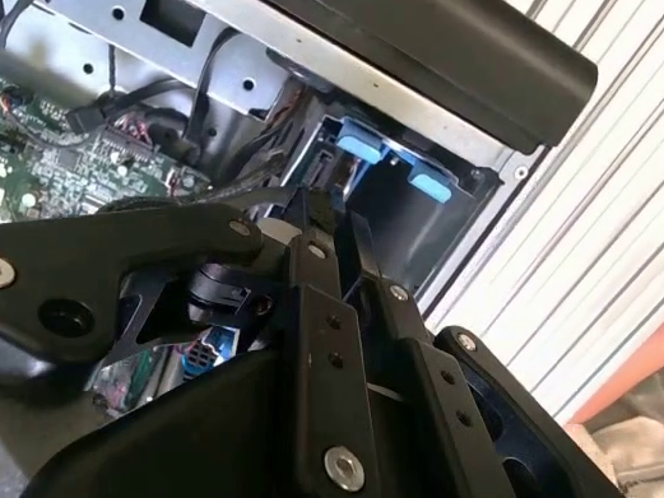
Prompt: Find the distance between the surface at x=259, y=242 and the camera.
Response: 10.8 centimeters

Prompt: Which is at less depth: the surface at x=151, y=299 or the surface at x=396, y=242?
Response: The surface at x=151, y=299

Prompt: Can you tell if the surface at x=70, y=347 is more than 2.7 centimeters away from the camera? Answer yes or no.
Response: Yes

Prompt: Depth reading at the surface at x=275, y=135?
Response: 23.8 centimeters

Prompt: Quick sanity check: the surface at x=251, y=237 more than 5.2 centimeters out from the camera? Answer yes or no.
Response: Yes

